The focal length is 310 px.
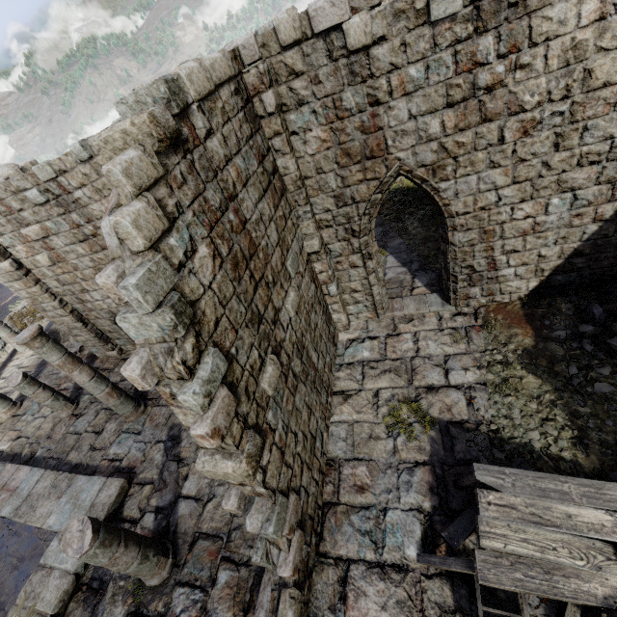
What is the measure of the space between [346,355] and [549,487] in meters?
4.90

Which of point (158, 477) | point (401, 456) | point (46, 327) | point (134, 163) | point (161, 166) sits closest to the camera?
point (134, 163)

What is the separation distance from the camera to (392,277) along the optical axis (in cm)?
1028

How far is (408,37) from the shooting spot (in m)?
4.79

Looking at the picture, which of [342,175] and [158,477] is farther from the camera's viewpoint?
[158,477]

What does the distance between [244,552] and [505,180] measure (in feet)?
29.0

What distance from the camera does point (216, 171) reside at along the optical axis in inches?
169

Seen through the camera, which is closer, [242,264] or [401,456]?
[242,264]

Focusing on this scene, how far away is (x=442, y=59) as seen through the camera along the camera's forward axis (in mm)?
4898

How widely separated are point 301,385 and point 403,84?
5673 mm

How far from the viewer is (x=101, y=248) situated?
9141 mm

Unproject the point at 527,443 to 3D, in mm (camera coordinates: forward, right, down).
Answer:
(5660, 4024, 2485)

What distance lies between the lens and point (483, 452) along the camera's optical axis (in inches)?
230

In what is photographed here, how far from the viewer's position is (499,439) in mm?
5898

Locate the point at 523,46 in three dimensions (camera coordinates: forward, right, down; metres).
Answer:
(4.64, 3.24, -3.94)

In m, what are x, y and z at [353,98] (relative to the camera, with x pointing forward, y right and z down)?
(5.45, 0.79, -3.71)

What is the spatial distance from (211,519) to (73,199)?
8.62 meters

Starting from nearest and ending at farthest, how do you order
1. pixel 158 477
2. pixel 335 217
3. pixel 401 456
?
pixel 401 456 → pixel 335 217 → pixel 158 477

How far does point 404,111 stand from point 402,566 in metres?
7.75

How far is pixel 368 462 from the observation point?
6430mm

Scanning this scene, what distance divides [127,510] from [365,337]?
7426 millimetres

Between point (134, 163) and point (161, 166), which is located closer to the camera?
point (134, 163)

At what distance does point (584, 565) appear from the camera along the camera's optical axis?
408 cm
